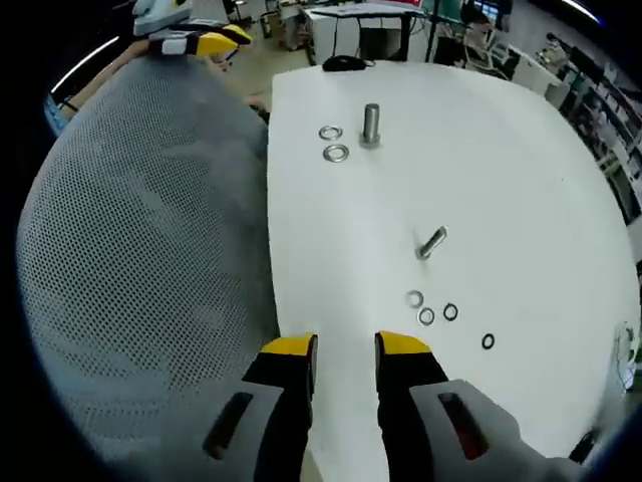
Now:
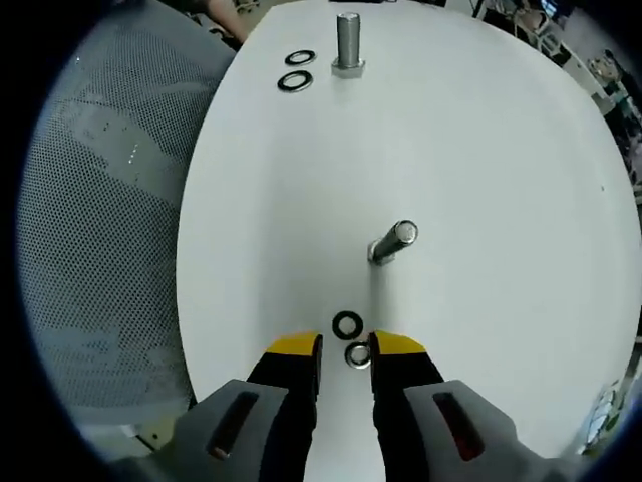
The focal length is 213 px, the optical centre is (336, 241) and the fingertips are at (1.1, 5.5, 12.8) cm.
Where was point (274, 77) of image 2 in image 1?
[317, 150]
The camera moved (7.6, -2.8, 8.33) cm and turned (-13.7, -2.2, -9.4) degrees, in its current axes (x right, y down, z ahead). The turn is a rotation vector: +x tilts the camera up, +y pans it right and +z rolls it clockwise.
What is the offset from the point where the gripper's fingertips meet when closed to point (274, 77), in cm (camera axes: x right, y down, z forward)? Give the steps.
Same point in image 1: (317, 150)
Lens distortion: too large to triangulate
Estimated depth ≈ 17.0 cm
Right of the camera ≈ -6.7 cm
Down from the camera ≈ -17.5 cm
From the fingertips = (right, down, depth) − fingertips = (-6.7, -17.5, 17.0) − (1.1, 5.5, 12.8) = (-7.8, -23.0, 4.2) cm
Between the fingers? no
